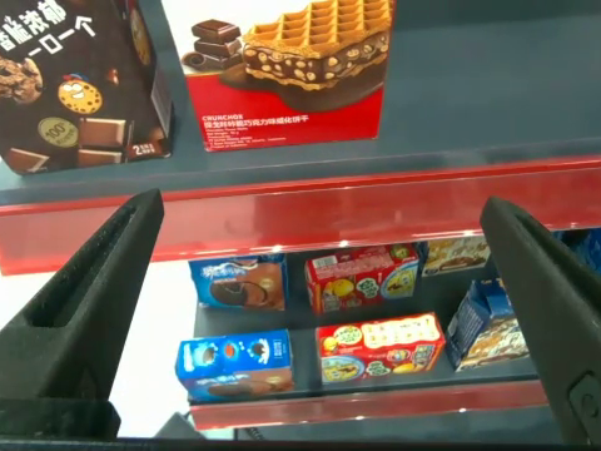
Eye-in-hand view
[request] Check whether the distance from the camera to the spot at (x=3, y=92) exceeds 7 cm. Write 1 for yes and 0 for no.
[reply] 1
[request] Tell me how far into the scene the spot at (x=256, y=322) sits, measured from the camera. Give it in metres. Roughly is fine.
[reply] Around 0.57 m.
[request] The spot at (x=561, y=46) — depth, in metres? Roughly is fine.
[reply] I'd estimate 0.27 m.
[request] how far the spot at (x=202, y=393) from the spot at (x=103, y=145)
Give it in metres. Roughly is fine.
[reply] That's roughly 0.37 m.
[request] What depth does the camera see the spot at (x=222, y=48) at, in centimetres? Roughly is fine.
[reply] I'd estimate 17 cm.
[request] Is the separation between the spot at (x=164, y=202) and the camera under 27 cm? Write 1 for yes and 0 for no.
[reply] 1
